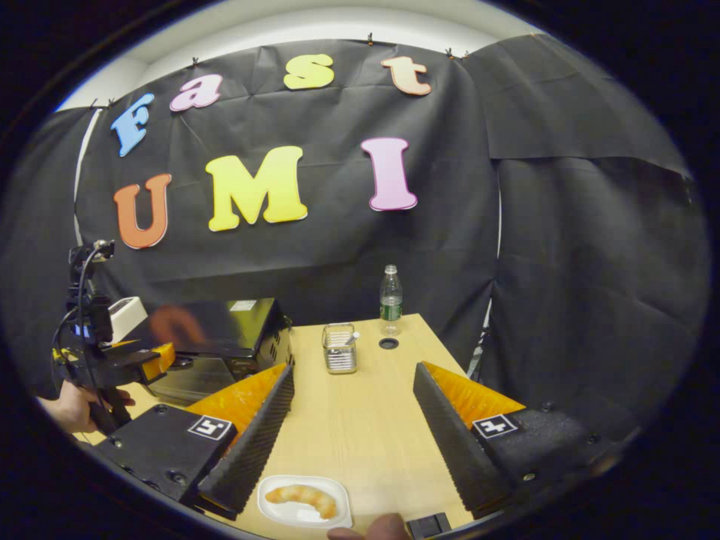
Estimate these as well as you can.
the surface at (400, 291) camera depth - 64.5 cm
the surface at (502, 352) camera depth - 81.6 cm
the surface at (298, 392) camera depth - 45.6 cm
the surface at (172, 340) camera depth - 32.3 cm
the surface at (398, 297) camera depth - 64.5 cm
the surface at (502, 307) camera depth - 83.3 cm
